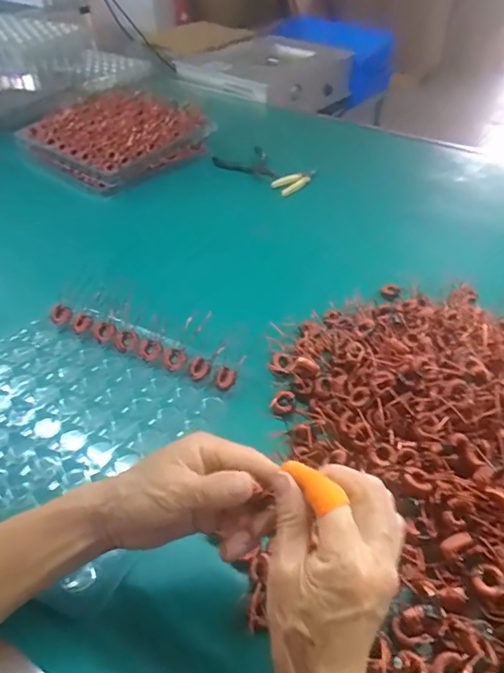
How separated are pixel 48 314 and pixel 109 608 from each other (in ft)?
1.156

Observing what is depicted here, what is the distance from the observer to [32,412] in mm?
494

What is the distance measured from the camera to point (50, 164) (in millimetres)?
872

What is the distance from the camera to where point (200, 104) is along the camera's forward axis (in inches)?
39.23

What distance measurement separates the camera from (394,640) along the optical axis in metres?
0.349

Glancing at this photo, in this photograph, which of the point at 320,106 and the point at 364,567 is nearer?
the point at 364,567

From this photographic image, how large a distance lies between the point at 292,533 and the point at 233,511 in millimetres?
67

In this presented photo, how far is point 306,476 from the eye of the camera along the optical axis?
0.940 feet

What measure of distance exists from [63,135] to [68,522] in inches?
32.42

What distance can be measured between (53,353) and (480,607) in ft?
1.602

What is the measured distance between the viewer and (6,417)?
1.612ft

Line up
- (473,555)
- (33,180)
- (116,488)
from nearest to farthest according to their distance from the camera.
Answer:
1. (116,488)
2. (473,555)
3. (33,180)

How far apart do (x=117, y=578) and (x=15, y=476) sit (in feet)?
0.462

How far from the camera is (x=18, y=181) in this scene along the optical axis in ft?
3.033

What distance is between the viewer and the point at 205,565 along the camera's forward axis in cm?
39.5

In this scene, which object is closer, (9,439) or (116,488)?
(116,488)

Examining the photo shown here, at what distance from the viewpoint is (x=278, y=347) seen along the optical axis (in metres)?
0.585

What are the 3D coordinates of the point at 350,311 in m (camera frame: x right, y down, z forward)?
(0.130, -0.033, 0.626)

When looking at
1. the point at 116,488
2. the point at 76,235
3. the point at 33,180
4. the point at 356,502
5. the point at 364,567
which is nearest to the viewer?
the point at 364,567

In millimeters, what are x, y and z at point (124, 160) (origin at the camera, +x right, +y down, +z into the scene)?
(-225, -310, 867)

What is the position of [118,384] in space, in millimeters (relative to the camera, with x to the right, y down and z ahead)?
(-147, 54, 531)

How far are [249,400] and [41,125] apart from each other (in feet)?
2.302

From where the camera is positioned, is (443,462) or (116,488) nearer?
(116,488)
